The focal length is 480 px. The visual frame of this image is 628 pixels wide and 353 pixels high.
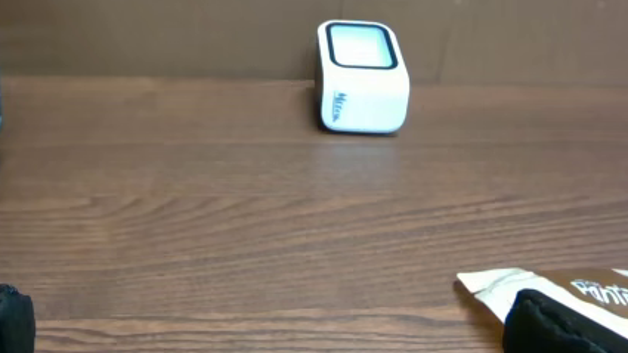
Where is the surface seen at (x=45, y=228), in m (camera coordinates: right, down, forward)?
(-0.201, 0.039, 0.341)

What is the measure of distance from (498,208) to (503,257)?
2.54 inches

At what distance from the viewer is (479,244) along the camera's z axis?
391 millimetres

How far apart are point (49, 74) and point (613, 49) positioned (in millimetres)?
748

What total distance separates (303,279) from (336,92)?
22.0 cm

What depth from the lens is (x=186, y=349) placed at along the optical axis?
278 mm

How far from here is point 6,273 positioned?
0.989ft

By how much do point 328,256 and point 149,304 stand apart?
130mm

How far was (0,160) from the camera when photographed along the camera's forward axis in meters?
0.404

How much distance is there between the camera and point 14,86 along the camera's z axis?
528 mm

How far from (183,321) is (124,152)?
0.208m

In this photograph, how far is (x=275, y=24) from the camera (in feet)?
1.914

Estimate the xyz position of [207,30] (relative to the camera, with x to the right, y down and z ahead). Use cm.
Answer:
(-13.2, -18.1, 57.4)

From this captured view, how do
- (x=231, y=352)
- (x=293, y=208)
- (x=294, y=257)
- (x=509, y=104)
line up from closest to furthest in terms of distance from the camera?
(x=231, y=352), (x=294, y=257), (x=293, y=208), (x=509, y=104)

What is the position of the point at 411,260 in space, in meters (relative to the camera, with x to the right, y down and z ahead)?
(0.070, 0.061, 0.367)

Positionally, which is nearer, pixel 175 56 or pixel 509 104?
pixel 175 56

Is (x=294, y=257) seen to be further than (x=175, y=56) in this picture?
No

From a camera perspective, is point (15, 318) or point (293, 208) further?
point (293, 208)

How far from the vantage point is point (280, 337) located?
29.5cm

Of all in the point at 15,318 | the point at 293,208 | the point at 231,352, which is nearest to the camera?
the point at 15,318

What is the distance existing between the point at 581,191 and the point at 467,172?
4.01 inches

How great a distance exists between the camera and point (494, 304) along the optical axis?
12.19 inches

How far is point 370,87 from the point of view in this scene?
49.0 centimetres
